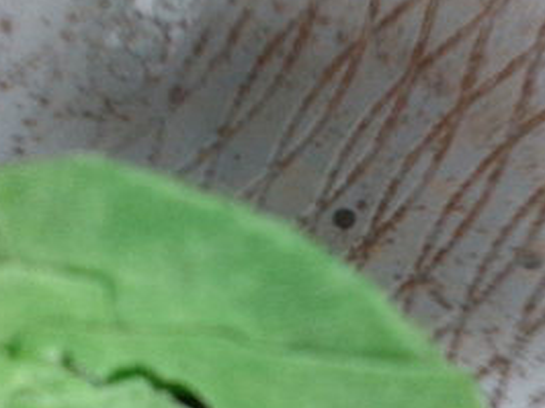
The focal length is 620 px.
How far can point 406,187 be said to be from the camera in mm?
103

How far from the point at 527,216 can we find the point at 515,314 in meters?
0.02

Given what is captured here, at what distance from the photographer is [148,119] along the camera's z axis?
104mm

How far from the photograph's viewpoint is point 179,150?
0.10m

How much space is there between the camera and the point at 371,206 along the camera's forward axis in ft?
0.34

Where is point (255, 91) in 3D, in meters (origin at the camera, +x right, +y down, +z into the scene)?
(-0.003, -0.019, 0.104)

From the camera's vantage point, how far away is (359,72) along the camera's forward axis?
0.339ft

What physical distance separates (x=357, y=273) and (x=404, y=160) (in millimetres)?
20

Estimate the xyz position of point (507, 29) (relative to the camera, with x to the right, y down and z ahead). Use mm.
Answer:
(38, -29, 102)

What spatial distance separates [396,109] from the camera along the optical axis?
0.10 meters

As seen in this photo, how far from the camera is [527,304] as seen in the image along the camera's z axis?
0.336ft

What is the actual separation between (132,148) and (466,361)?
0.07 m

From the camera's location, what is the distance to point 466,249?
0.337 feet

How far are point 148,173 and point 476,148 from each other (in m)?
0.05

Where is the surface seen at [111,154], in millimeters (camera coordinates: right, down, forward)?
(-26, -8, 104)

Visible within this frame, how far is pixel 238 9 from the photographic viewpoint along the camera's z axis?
0.340 feet

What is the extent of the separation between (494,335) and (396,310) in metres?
0.02
